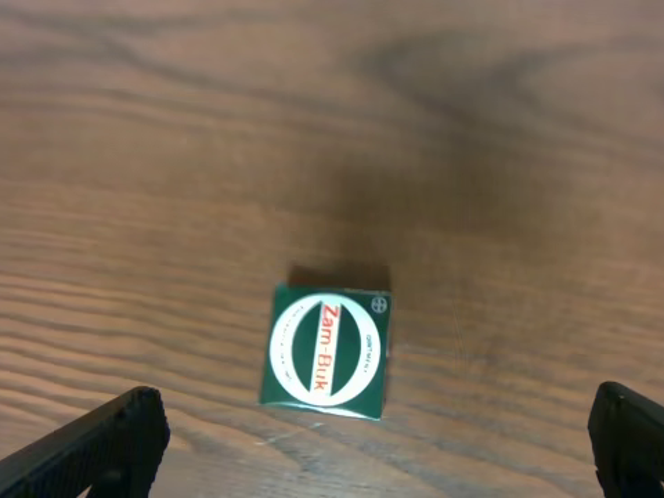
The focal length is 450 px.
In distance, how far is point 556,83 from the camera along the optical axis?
27.3cm

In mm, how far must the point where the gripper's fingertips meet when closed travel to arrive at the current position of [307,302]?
141

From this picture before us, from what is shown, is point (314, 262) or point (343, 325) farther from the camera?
point (314, 262)

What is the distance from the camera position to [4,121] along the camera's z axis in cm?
32.3

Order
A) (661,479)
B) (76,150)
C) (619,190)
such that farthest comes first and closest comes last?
(76,150)
(619,190)
(661,479)

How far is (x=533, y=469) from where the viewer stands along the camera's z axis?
223 mm

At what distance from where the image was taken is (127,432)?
90mm

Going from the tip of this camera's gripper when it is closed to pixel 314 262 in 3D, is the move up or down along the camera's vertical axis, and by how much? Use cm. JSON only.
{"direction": "up", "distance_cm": 2.6}

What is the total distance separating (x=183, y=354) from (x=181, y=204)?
0.092m

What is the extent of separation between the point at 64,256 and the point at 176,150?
0.312 feet

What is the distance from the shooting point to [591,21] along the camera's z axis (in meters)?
0.280

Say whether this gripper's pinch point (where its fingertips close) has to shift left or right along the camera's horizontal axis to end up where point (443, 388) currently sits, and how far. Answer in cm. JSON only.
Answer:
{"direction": "right", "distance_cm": 5.4}

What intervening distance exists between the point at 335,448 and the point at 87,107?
274mm

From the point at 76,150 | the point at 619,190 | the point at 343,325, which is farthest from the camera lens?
the point at 76,150

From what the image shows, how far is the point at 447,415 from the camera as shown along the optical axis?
0.773 ft

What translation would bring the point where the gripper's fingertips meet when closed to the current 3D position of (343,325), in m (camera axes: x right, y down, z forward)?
(0.000, 0.005, 0.134)

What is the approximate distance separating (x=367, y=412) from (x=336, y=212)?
11.6 centimetres

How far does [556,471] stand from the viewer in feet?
0.726

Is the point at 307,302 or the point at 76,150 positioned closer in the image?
the point at 307,302

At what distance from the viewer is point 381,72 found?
292mm

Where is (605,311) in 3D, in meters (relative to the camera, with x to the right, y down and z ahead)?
(0.151, 0.035, 0.236)

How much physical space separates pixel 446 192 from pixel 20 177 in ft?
0.908

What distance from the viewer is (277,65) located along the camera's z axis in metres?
0.304

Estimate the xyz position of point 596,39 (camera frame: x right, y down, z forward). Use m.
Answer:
(0.171, -0.136, 0.276)

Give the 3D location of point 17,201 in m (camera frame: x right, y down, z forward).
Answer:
(-0.203, -0.031, 0.305)

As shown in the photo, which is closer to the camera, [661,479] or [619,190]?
[661,479]

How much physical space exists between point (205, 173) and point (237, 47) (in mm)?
93
